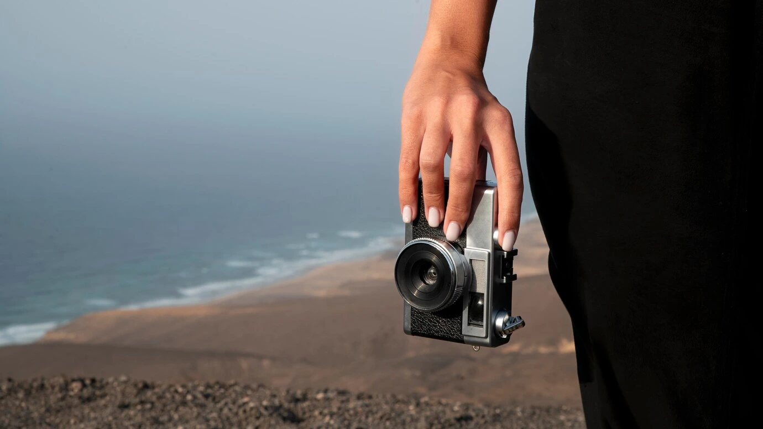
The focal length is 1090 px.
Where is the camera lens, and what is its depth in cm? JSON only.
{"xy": [430, 274], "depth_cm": 79.8}
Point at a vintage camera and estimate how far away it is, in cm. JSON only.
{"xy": [459, 278], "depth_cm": 77.8}
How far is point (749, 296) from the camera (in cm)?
63.9
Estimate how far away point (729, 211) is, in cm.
62.6
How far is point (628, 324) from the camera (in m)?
0.652
